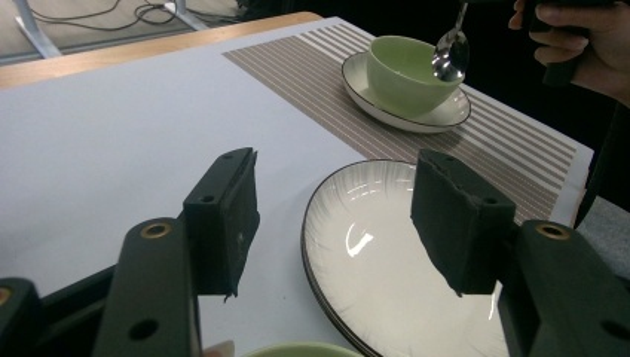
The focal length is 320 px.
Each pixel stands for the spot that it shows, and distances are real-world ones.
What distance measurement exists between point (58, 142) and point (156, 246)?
0.984 feet

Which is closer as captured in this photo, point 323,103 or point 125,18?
point 323,103

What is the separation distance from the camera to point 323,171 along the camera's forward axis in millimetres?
330

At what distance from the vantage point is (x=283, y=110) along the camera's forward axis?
0.390 metres

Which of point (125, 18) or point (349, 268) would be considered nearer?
point (349, 268)

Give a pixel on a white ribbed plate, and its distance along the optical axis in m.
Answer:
[387, 261], 0.258 m

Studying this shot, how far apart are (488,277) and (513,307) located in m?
0.011

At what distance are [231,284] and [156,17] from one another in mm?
2253

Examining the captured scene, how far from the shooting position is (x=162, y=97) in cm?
36.2

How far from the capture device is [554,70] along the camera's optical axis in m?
0.323

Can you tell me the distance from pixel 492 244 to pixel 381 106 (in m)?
0.343

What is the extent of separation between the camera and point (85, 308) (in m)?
0.066

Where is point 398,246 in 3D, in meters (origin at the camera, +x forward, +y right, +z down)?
(0.270, 0.071, 0.057)

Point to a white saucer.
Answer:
(434,118)

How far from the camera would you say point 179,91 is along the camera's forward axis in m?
0.375

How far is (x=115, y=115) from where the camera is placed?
0.328m

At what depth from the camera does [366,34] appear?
2.014 feet

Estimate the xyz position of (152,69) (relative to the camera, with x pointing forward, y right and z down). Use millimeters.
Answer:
(397, -201, -135)

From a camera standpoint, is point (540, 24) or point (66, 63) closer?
point (540, 24)
